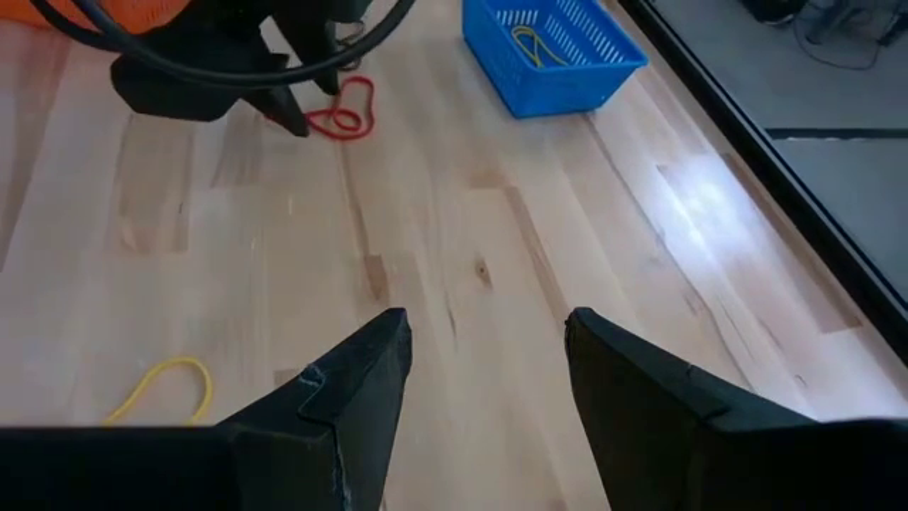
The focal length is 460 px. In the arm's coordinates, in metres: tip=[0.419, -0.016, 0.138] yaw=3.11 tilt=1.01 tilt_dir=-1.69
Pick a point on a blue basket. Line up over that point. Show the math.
Blue basket: at (554, 90)
Spot straight below the gripper: (428, 468)
Gap right in the image ~ 0.085 m
Gap up in the image ~ 0.270 m
Image right, in the arm's axes = (cos(yaw), sin(yaw)) = (cos(3.11), sin(3.11)) = (-1.000, 0.032)
Image up, in the arm's axes = (-sin(yaw), cos(yaw)) = (-0.032, -1.000)
Move = gap right * image right + gap up * image up = 0.085 * (-1.000, 0.032) + 0.270 * (-0.032, -1.000) = (-0.094, -0.267) m
Target = tip + move = (0.419, -0.016) + (-0.094, -0.267) = (0.325, -0.283) m
Length of the move = sqrt((-0.094)**2 + (-0.267)**2) = 0.283 m
Already lined up (within 0.02 m)? 0.283 >= 0.02, so no
